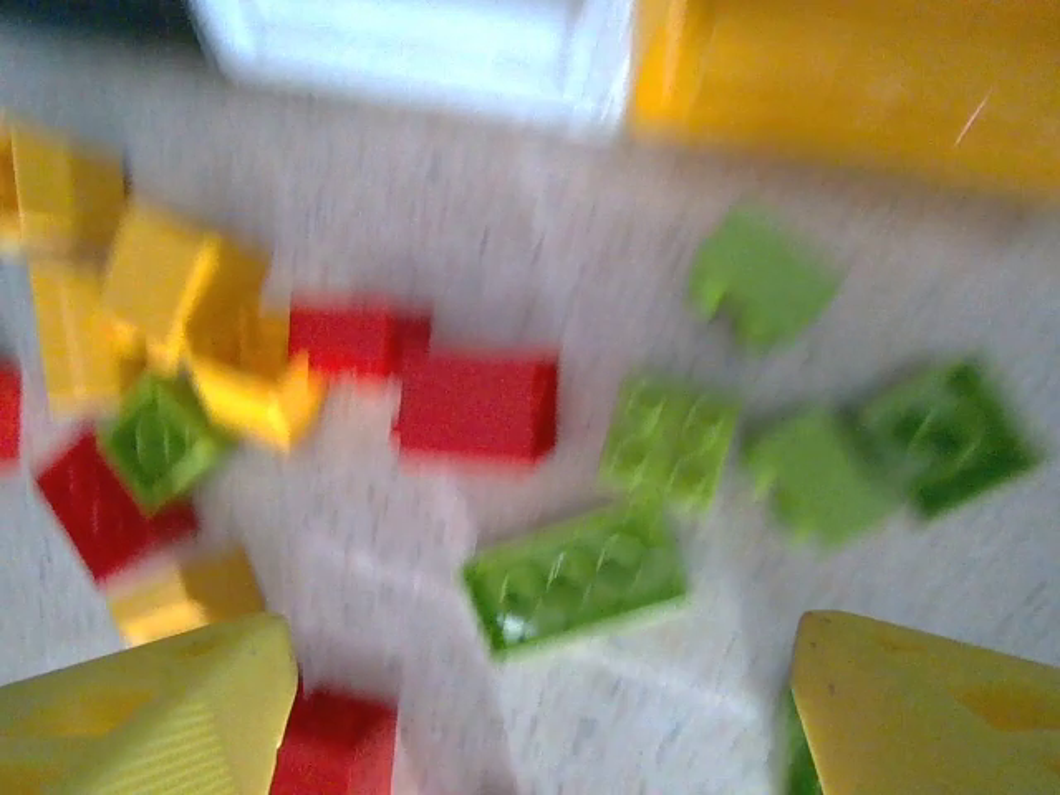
Question: Am I right that the long green brick at pixel (x=575, y=573) is wider than 13 millimetres?
A: Yes
B: No
Answer: A

Question: The long green brick at pixel (x=575, y=573): how long?
A: 131 millimetres
B: 264 millimetres
C: 534 millimetres
D: 65 millimetres
Answer: D

Question: Give me the depth of the long green brick at pixel (x=575, y=573).
A: 115 millimetres
B: 193 millimetres
Answer: B

